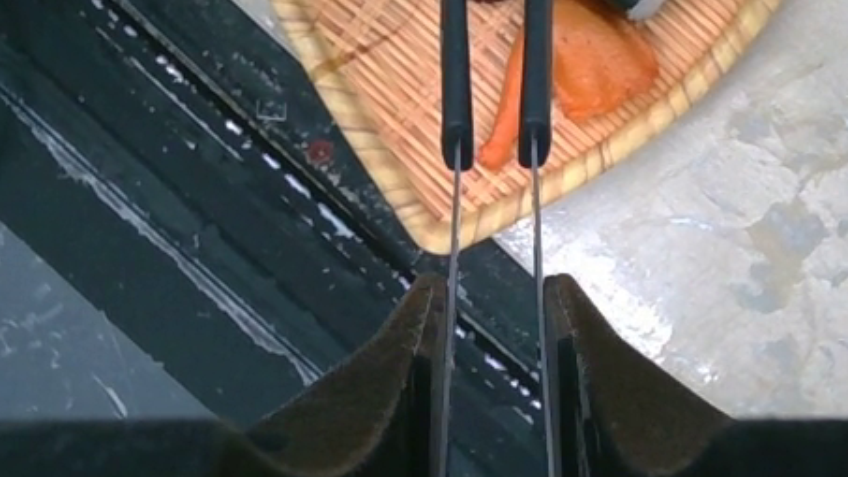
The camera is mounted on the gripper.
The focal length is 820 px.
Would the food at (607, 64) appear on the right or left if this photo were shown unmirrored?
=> Right.
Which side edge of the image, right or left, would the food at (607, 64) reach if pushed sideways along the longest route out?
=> Left.
